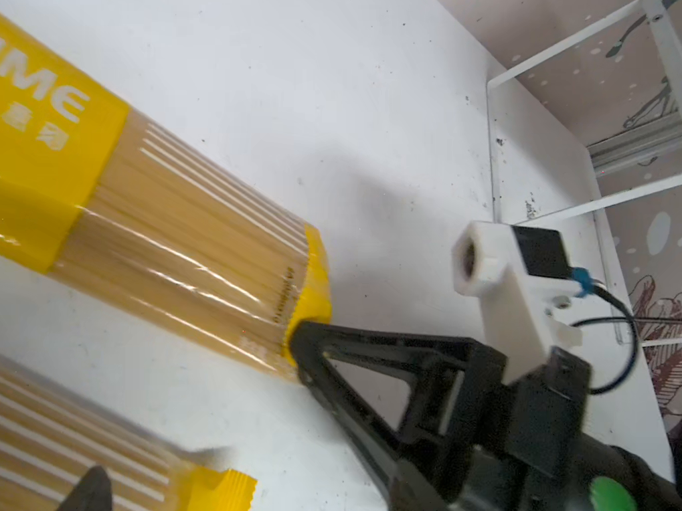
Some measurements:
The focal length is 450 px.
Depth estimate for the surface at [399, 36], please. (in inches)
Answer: 17.8
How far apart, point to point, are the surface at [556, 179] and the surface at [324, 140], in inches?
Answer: 18.2
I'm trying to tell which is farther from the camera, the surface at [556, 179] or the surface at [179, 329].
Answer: surface at [556, 179]
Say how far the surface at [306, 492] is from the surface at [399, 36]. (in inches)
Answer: 15.2
